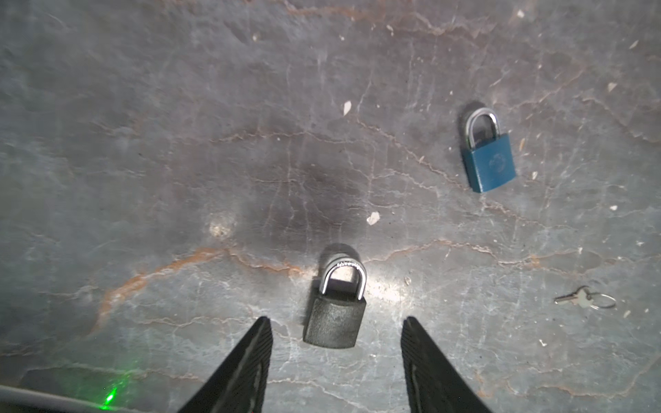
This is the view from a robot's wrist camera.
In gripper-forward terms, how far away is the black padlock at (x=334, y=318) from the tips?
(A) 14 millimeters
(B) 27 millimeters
B

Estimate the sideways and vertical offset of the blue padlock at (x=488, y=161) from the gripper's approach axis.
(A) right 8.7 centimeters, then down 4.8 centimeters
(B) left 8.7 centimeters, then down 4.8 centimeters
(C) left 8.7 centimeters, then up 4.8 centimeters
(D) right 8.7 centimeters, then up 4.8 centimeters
D

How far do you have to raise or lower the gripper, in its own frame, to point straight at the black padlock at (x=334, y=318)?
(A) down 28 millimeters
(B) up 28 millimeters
A

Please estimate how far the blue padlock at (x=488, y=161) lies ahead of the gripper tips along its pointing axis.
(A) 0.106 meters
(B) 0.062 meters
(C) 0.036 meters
B

